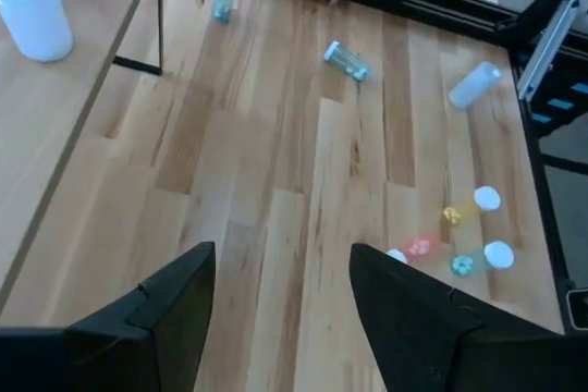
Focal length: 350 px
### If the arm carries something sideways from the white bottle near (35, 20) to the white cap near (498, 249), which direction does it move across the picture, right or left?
right

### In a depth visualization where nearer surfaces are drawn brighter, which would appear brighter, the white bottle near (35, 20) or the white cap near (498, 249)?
the white bottle

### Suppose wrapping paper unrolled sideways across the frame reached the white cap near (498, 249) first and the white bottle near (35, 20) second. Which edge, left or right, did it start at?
right

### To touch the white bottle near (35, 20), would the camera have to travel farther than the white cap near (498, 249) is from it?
no

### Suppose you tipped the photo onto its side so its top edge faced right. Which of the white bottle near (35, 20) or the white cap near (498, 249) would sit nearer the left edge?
the white cap

